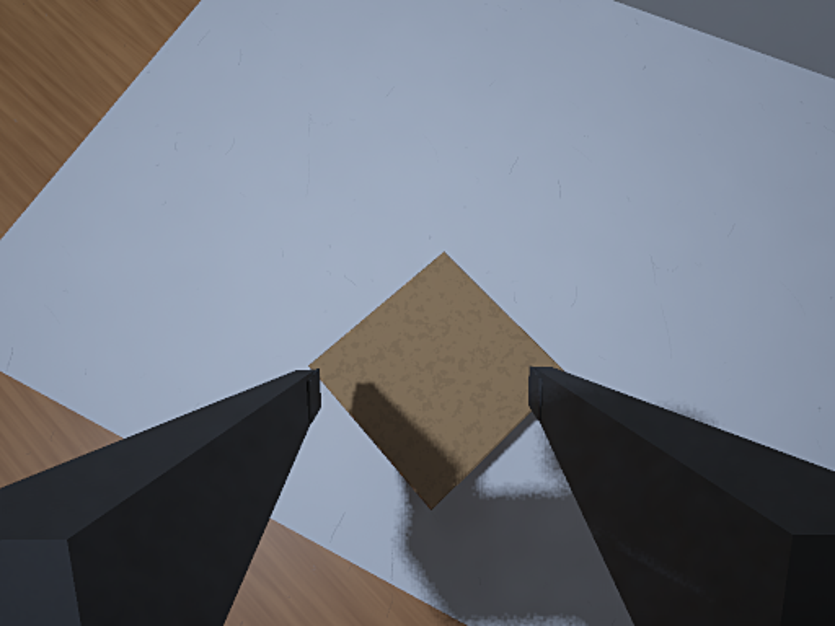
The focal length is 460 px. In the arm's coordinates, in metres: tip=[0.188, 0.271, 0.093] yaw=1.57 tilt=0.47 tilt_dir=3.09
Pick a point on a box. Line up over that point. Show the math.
Box: at (434, 377)
Going straight down, the gripper lands at: (421, 399)
Offset right in the image ≈ 0.006 m
Offset up in the image ≈ 0.009 m
Image right, in the arm's axes = (cos(yaw), sin(yaw)) = (cos(1.57), sin(1.57)) = (0.001, 1.000)
Image up, in the arm's axes = (-sin(yaw), cos(yaw)) = (-1.000, 0.001)
Move = offset right × image right + offset up × image up = 0.006 × (0.001, 1.000) + 0.009 × (-1.000, 0.001) = (-0.009, 0.006) m
Target = tip + move = (0.188, 0.271) + (-0.009, 0.006) = (0.179, 0.277) m
Length of the move = √((-0.009)² + 0.006²) = 0.011 m
Lined up before moving (within 0.02 m)? 0.011 < 0.02, so yes
